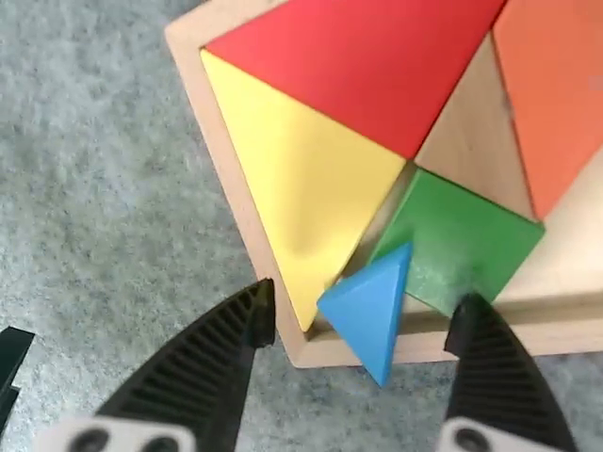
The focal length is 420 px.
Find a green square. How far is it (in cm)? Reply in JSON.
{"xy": [452, 240], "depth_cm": 12.2}
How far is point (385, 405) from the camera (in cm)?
15.7
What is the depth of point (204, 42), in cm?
13.1
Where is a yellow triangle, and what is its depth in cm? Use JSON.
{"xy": [292, 179], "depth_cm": 13.7}
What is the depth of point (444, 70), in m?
0.108
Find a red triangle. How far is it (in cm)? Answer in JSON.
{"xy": [367, 56], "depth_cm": 11.5}
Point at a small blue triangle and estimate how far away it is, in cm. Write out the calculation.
Location: (372, 291)
Edges: (319, 300), (400, 314)
Size in pixels = √((400 - 319)² + (314 - 300)²) = 82 px
Actual size ≈ 2.7 cm
Distance from the camera = focal length × actual size / size in pixels = 420 × 2.7 / 82 = 13.8 cm
